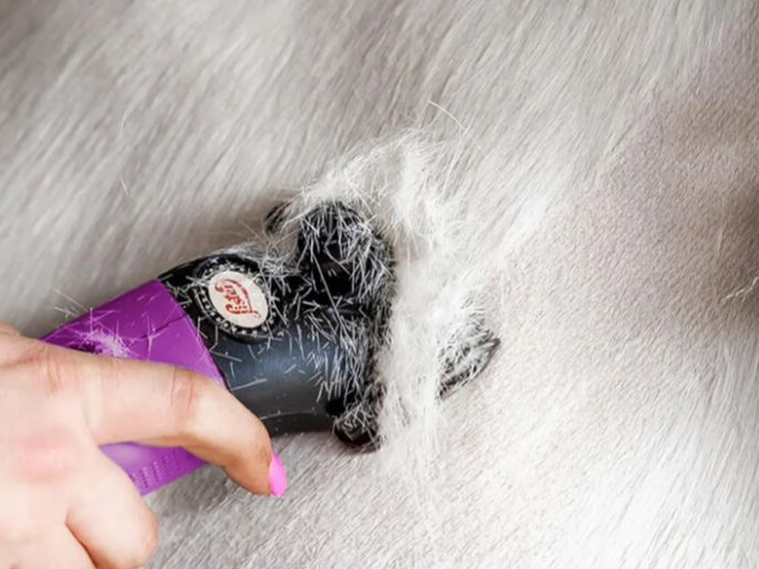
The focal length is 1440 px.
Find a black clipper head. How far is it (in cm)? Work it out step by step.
Position in the image: (308, 325)
Opposite edges: (173, 269), (446, 390)
Size in the image = sqrt((446 - 173)**2 + (390 - 269)**2) = 299 px
Physical size ~ 10.0 cm
Distance = focal length * physical size / size in the image = 1440 * 10.0 / 299 = 48.2 cm
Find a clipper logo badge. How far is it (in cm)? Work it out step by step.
Position in the image: (238, 299)
Opposite edges: (213, 277), (264, 322)
Size in the image = sqrt((264 - 213)**2 + (322 - 277)**2) = 68 px
Physical size ~ 2.3 cm
Distance = focal length * physical size / size in the image = 1440 * 2.3 / 68 = 48.7 cm
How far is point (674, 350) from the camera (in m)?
0.468
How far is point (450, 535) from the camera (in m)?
0.465
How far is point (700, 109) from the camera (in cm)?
48.0
